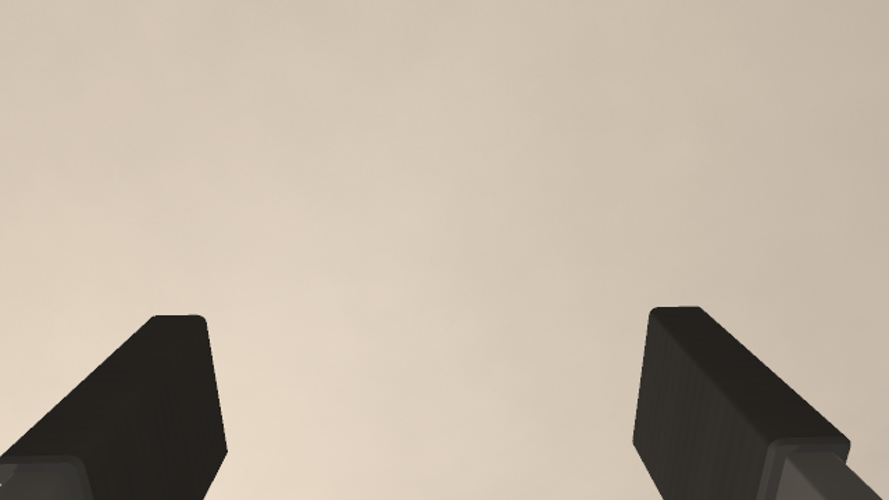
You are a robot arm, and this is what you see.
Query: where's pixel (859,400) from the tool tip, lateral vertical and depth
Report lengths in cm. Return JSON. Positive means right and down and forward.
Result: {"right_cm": 17.8, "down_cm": 8.3, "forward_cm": 10.9}
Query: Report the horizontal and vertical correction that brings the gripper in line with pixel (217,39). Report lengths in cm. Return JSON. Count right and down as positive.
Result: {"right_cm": -6.5, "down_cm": -5.7}
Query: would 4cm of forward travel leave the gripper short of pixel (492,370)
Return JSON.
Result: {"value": true}
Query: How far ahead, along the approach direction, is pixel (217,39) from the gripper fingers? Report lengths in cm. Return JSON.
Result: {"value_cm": 10.4}
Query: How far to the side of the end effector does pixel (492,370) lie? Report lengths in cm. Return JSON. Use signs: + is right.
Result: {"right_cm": 2.4}
